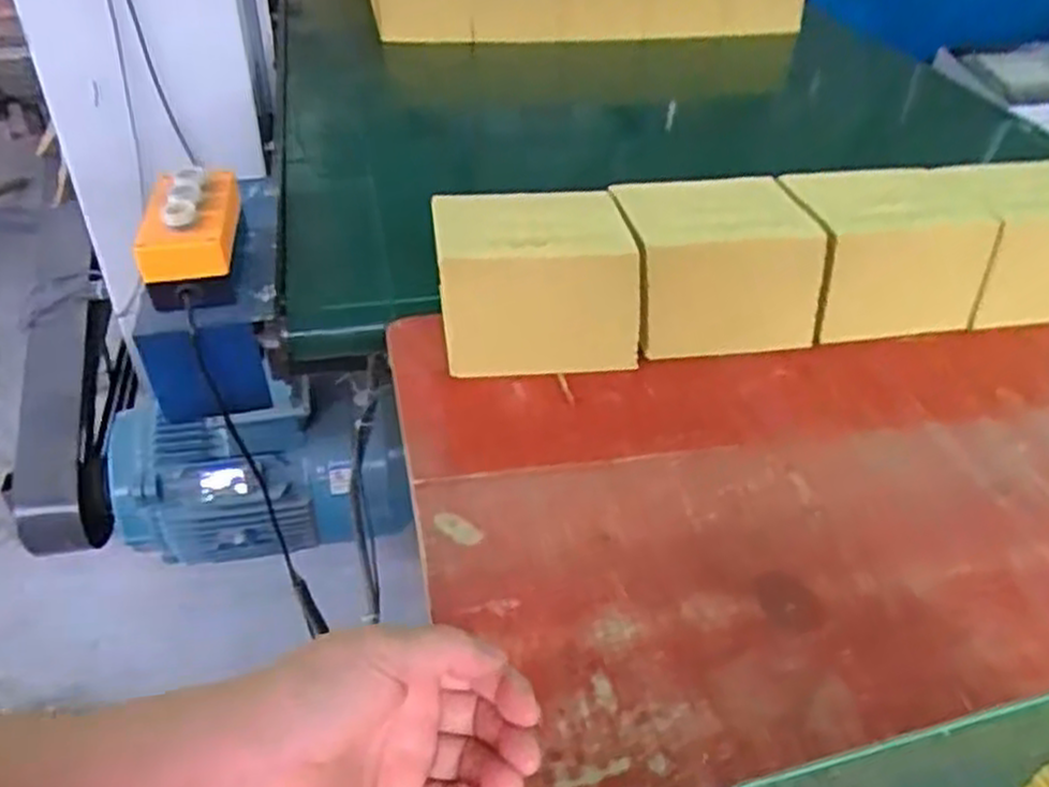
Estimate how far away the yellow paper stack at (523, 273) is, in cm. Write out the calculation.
Opposite edges: (439, 282), (641, 282)
Actual size ≈ 18.0 cm
Apparent size = 641 − 439 = 202 px
Focal length ≈ 830 px
Depth = focal length × actual size ÷ apparent size = 830 × 18.0 ÷ 202 = 74.0 cm
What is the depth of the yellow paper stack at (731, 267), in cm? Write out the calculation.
Opposite edges: (633, 234), (827, 235)
Actual size ≈ 18.0 cm
Apparent size = √((827 − 633)² + (235 − 234)²) = 194 px
Depth = focal length × actual size ÷ apparent size = 830 × 18.0 ÷ 194 = 77.0 cm
